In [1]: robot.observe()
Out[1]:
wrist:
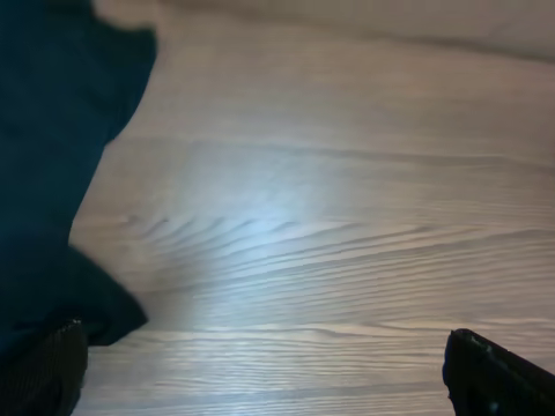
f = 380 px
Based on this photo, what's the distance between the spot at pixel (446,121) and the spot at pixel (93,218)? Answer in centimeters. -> 46.2 centimetres.
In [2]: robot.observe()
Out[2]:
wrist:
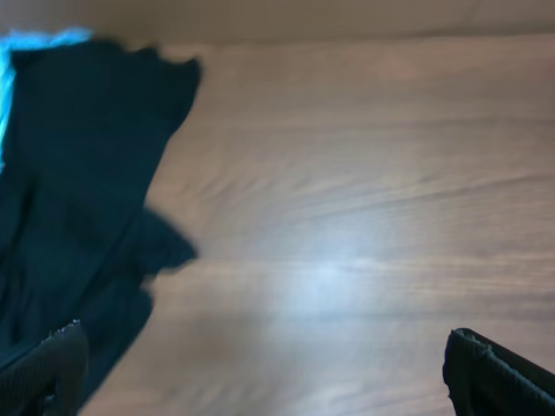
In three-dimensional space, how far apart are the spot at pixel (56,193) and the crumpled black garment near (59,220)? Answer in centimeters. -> 4.3 centimetres.
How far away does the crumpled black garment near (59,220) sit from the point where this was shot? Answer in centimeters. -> 49.6 centimetres.
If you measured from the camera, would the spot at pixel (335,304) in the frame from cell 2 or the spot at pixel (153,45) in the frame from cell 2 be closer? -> The spot at pixel (335,304) in the frame from cell 2.
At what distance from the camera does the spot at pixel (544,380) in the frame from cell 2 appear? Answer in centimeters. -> 6.7 centimetres.
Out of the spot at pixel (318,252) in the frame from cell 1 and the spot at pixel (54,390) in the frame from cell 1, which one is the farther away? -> The spot at pixel (318,252) in the frame from cell 1.
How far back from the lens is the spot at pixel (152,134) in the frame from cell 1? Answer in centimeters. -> 41.5 centimetres.
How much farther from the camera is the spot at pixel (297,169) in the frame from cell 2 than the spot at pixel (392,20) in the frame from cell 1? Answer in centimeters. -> 9.9 centimetres.
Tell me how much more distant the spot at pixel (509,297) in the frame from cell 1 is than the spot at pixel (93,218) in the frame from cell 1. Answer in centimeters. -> 12.1 centimetres.
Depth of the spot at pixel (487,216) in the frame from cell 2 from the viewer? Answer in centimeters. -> 55.1 centimetres.
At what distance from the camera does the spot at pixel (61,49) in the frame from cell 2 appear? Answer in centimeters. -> 58.3 centimetres.
